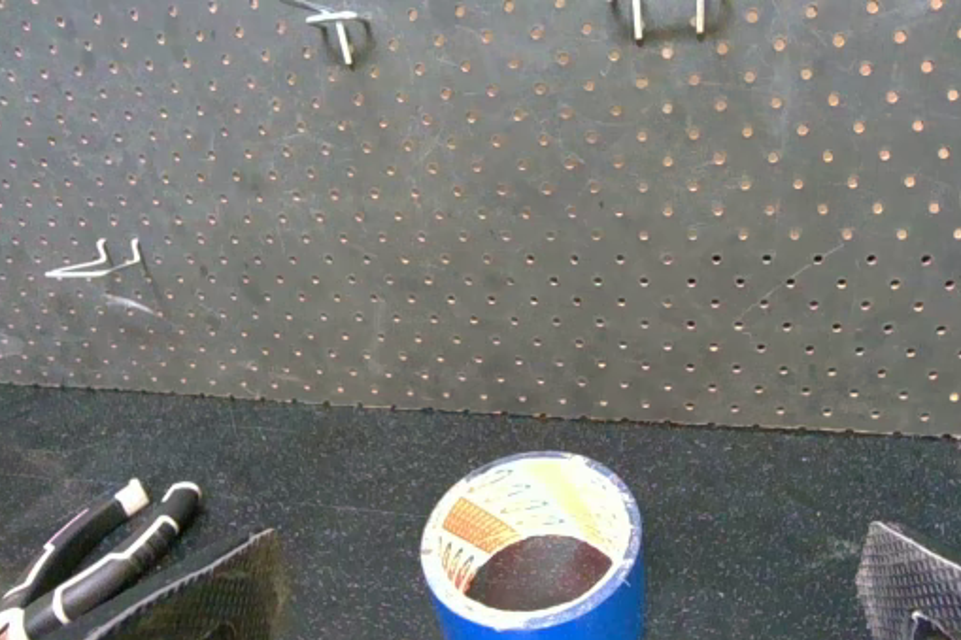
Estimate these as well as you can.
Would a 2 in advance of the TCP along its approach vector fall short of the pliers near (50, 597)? Yes.
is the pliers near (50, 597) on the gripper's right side No.
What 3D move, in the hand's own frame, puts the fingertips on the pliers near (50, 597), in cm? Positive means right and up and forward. [-25.2, -17.1, 12.3]
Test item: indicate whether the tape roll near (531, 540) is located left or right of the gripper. left
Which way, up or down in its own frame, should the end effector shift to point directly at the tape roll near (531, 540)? down
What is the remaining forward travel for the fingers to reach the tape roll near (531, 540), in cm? 15.2
